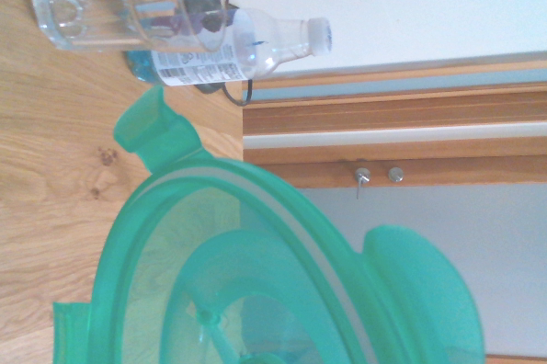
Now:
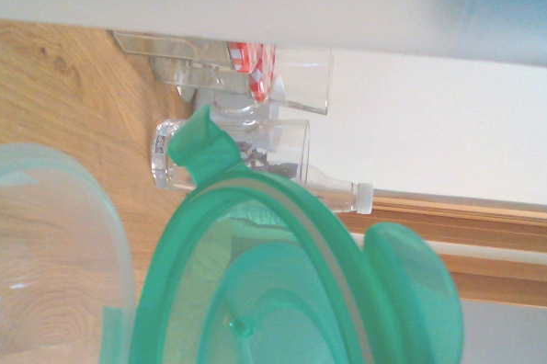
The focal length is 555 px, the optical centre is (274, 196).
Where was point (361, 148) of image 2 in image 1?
[372, 7]
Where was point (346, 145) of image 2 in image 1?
[353, 7]
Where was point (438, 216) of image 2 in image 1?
[526, 95]
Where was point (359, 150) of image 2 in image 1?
[371, 10]
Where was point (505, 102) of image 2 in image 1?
out of view
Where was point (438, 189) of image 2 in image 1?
[484, 47]
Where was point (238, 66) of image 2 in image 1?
out of view
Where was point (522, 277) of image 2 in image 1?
out of view
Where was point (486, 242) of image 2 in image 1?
out of view
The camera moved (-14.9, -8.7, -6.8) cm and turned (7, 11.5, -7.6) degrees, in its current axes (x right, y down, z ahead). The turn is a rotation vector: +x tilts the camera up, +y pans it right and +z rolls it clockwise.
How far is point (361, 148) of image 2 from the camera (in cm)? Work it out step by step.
Match in image 1: (372, 7)
Lens distortion: small
With the camera's turn undone = (372, 7) rotated by (-7, -11.5, 7.6) degrees = (277, 89)
Disparity in x = 277 - 361 = -84 px
Pixels from centre = 277 - 274 = 3 px
Depth = (focal length × move right - pixels from centre × move ahead) / disparity = (555 × (-14.9) - 3 × (-6.8)) / (-84) = (-8269.5 - (-20.4)) / (-84) = -8249.1 / (-84) = 98.2 cm
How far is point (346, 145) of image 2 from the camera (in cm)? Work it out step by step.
Match in image 1: (353, 7)
Lens distortion: small
With the camera's turn undone = (353, 7) rotated by (-7, -11.5, 7.6) degrees = (259, 86)
Disparity in x = 259 - 346 = -87 px
Pixels from centre = 259 - 274 = -15 px
Depth = (focal length × move right - pixels from centre × move ahead) / disparity = (555 × (-14.9) - (-15) × (-6.8)) / (-87) = (-8269.5 - 102) / (-87) = -8371.5 / (-87) = 96.2 cm
